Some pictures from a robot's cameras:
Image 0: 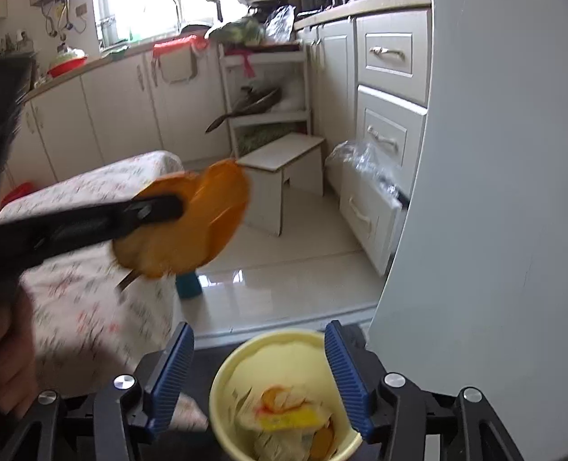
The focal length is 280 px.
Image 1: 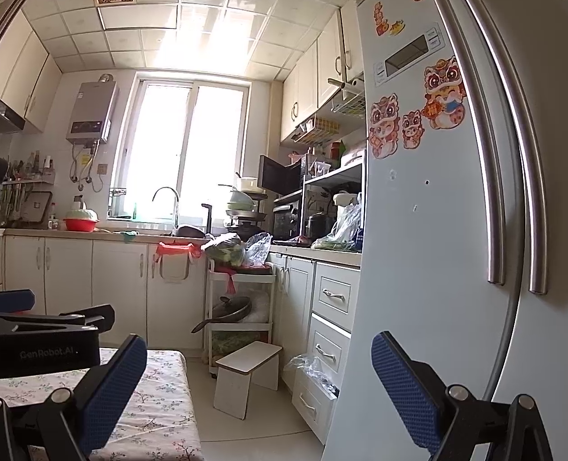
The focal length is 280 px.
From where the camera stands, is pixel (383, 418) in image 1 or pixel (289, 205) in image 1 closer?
pixel (383, 418) in image 1

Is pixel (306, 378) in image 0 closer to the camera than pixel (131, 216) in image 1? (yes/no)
Yes

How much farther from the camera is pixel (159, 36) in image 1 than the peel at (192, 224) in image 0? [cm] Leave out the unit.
142.6

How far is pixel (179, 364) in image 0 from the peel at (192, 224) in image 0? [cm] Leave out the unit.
9.9

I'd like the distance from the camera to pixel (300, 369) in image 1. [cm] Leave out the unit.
104.6

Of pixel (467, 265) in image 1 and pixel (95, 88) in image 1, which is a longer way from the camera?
pixel (95, 88) in image 1

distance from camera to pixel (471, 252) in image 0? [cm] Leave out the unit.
25.3

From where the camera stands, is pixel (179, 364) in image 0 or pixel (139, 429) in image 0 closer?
pixel (139, 429) in image 0

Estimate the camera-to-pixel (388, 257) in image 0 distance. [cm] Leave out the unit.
68.2

